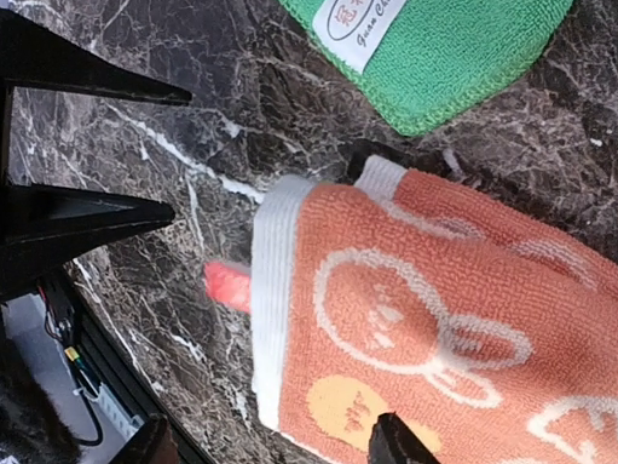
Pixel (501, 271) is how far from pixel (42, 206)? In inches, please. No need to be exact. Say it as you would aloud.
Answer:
Six inches.
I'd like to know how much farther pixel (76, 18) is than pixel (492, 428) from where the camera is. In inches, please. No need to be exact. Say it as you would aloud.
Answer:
Four inches.
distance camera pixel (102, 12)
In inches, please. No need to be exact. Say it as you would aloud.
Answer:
Eight inches.
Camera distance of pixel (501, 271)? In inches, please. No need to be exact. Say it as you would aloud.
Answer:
Four inches.
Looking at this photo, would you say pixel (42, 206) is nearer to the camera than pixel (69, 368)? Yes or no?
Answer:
Yes.
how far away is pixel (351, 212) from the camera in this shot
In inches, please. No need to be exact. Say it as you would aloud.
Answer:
Four inches.
